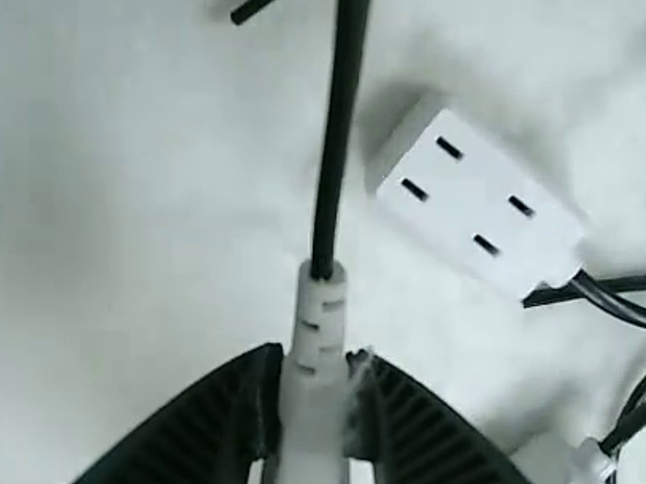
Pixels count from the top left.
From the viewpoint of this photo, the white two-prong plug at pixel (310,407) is 4.7 inches away.
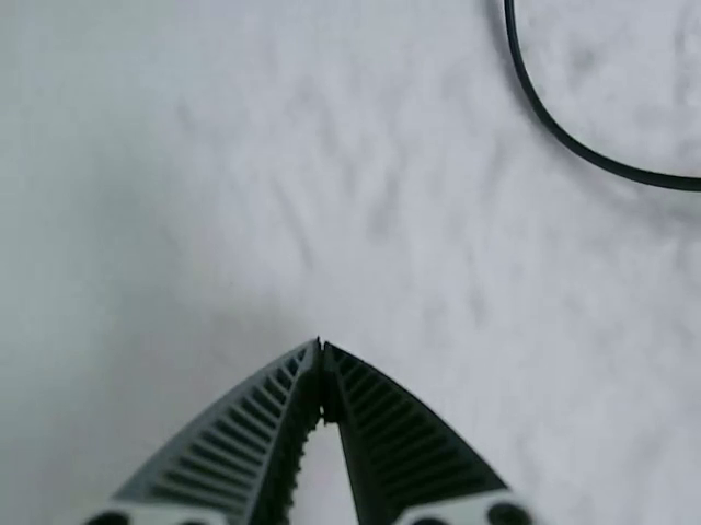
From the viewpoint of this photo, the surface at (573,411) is 5.3 inches away.
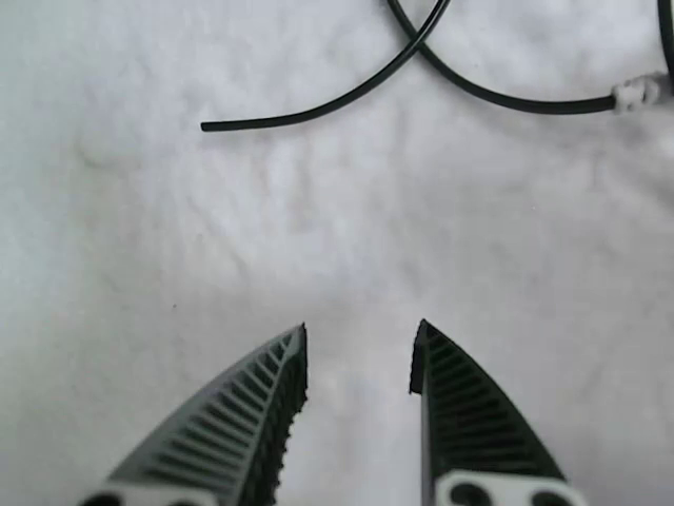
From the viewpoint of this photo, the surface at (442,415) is 3.7 inches away.
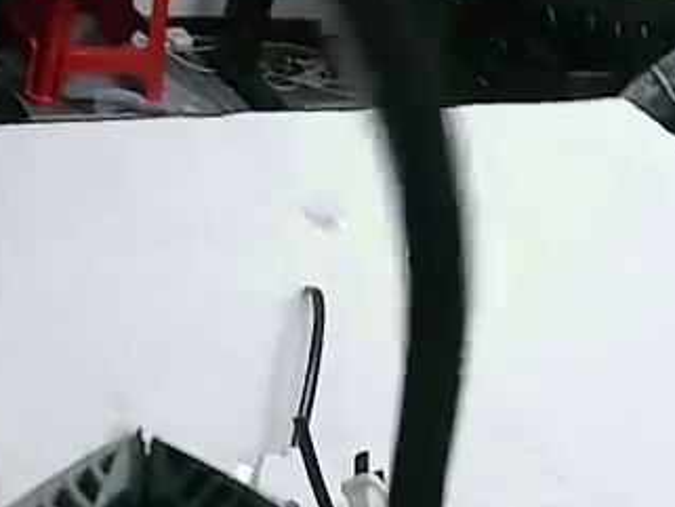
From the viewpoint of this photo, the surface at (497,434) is 14.7 inches away.
